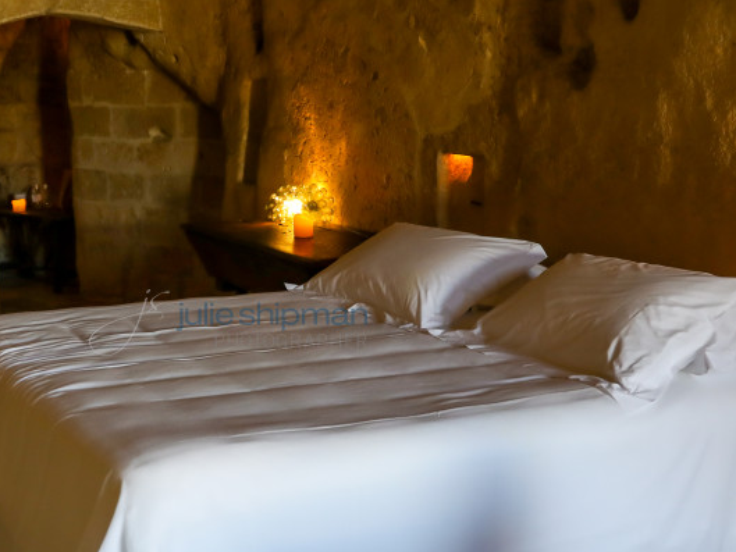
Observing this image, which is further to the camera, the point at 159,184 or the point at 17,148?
the point at 17,148

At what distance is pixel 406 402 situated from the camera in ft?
7.55

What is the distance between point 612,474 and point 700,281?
0.60 m

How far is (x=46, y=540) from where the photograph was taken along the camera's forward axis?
207 cm

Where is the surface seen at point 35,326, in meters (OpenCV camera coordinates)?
(-0.93, 0.14, 2.95)

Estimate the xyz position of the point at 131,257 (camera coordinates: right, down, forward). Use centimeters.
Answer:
(-137, -11, 619)

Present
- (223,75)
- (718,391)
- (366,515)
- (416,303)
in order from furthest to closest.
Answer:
(223,75) > (416,303) > (718,391) > (366,515)

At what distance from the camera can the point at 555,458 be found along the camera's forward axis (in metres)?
2.20

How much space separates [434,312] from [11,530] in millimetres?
1342

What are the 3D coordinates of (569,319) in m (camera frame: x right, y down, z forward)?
(0.48, 0.11, 2.70)

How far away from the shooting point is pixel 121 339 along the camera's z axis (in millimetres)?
2827

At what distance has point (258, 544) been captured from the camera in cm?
189

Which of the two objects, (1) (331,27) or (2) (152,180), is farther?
(2) (152,180)

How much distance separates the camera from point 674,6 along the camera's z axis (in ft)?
10.5

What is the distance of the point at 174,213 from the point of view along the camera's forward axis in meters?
6.14

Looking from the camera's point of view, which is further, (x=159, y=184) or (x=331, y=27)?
(x=159, y=184)

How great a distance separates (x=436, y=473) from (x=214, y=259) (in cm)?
306

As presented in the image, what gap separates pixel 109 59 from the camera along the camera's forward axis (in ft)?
19.5

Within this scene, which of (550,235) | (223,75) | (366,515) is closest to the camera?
(366,515)

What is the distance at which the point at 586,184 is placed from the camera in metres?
3.51

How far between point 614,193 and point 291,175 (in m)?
1.93

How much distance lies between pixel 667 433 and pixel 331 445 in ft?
2.54

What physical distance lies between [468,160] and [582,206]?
0.67m
